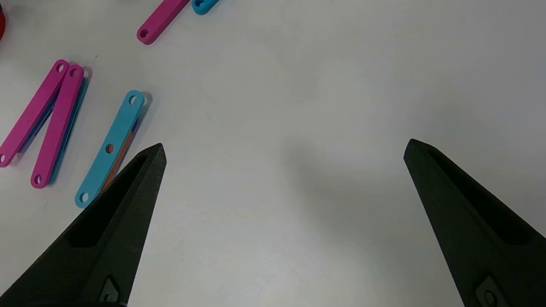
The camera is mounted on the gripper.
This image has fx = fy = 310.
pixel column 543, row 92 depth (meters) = 0.228
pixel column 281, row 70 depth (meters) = 0.275
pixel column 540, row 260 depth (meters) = 0.074
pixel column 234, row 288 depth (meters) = 0.241
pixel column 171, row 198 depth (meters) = 0.270
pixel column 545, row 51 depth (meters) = 0.233
